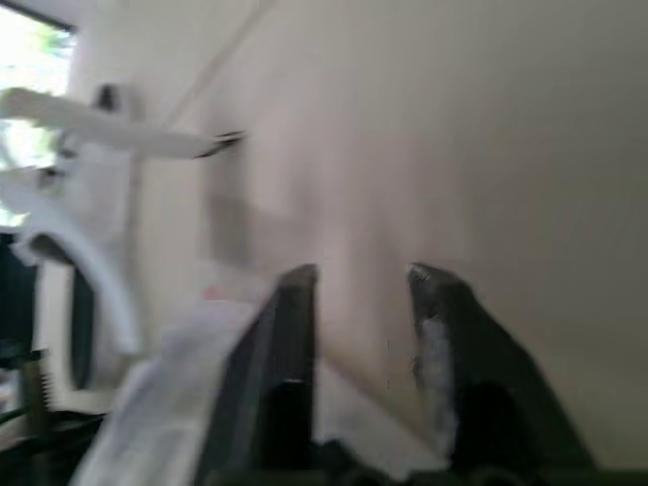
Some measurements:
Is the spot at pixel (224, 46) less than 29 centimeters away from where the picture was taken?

yes

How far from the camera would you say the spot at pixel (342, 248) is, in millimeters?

125

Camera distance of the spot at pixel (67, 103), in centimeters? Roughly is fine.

13

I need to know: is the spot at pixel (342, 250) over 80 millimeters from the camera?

yes

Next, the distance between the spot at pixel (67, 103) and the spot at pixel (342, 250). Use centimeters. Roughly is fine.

10

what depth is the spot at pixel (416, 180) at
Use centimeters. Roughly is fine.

11

